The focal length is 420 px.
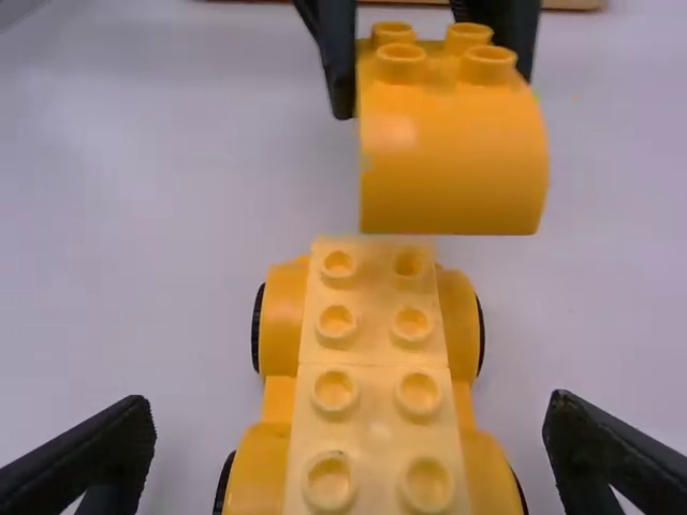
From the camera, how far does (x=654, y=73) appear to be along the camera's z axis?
278 mm

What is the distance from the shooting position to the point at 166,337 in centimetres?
13.9

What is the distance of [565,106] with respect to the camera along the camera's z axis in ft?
0.808

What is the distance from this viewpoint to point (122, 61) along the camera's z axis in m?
0.278

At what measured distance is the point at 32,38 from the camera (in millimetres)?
300

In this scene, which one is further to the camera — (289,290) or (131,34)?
(131,34)

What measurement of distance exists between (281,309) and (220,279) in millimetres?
59

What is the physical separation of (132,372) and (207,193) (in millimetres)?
87

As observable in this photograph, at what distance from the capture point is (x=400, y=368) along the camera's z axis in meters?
0.084

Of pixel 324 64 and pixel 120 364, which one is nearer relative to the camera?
pixel 324 64

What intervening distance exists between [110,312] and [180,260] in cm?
3.1

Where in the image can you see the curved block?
[452,161]

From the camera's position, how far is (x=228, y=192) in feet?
0.620

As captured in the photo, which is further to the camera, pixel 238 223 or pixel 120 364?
pixel 238 223

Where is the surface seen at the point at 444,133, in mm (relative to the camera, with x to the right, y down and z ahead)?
(16, -21, 69)

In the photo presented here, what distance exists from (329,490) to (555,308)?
4.45 inches

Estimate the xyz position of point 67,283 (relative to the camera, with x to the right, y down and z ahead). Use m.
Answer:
(-0.102, 0.008, 0.153)

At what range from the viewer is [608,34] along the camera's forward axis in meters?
0.323
